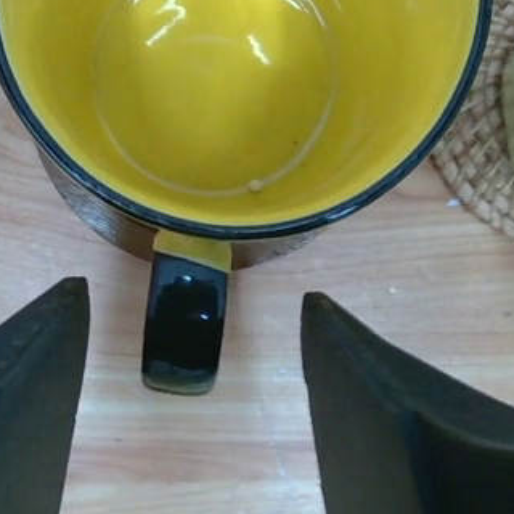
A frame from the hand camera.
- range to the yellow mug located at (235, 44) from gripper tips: 3.1 inches
